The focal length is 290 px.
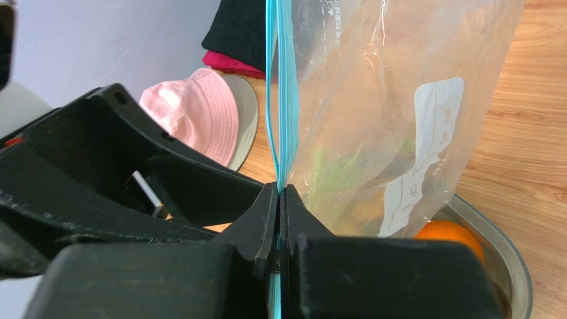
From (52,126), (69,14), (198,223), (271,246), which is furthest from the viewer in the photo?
(69,14)

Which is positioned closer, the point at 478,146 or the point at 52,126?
the point at 52,126

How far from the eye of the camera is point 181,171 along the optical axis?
0.549 ft

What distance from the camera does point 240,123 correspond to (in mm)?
589

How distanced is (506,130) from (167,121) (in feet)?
1.615

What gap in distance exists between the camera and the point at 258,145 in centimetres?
58.1

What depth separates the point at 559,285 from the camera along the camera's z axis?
31.2cm

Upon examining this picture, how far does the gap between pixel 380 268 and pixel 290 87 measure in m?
0.077

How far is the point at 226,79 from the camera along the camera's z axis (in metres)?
0.643

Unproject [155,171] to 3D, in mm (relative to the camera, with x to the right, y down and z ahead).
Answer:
(-75, 7, 169)

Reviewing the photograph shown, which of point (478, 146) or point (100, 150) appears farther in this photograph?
point (478, 146)

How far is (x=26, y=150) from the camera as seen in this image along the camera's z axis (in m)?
0.107

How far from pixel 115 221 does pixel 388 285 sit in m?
0.114

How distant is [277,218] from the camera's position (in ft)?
0.349

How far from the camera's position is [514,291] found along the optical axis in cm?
27.2

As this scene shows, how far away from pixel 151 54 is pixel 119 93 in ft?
1.896

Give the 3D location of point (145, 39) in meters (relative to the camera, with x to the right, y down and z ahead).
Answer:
(-0.308, -0.269, 0.643)

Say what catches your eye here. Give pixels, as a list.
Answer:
- zipper (281, 77)
- zip-top bag (373, 98)
